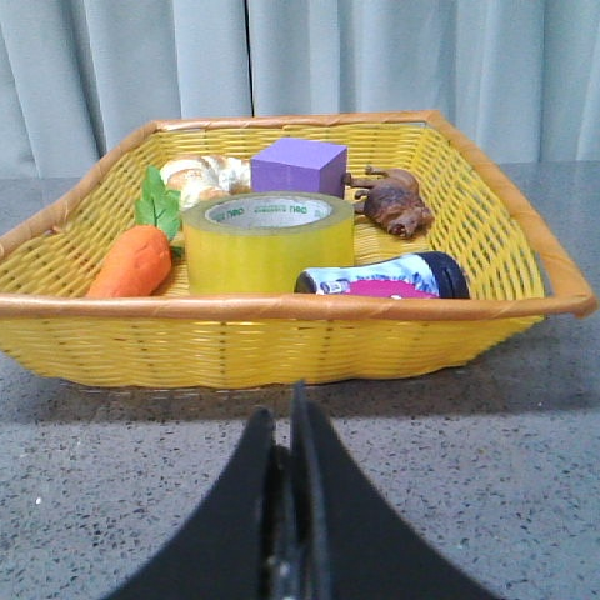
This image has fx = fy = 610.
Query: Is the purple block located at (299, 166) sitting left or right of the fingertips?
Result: Right.
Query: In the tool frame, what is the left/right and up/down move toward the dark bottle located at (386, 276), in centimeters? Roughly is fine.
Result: Go 5 centimeters right and 3 centimeters down.
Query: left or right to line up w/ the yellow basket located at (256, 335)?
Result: Left.
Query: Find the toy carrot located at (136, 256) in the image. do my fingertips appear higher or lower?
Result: The fingertips are lower in the image.
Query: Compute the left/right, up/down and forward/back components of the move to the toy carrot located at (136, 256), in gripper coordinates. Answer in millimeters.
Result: Move the gripper 92 millimeters left, 48 millimeters down and 270 millimeters forward.
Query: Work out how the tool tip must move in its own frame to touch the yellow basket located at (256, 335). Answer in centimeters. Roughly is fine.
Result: Left: 1 centimeter; down: 4 centimeters; forward: 14 centimeters.
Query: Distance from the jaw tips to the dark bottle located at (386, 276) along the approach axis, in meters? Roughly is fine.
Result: 0.18 meters.
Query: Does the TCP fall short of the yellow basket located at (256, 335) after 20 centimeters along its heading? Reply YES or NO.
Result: NO.
